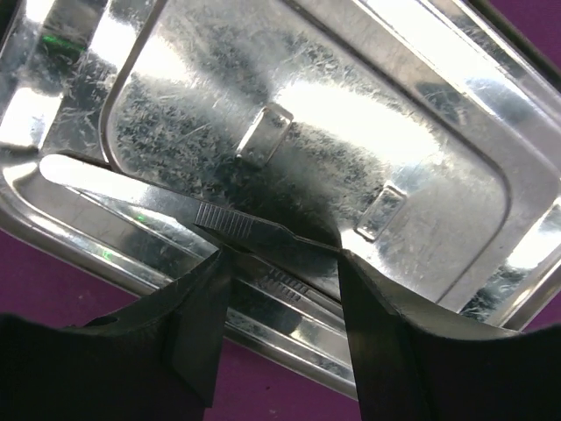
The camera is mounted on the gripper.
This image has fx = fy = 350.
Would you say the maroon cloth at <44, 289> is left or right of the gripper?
left
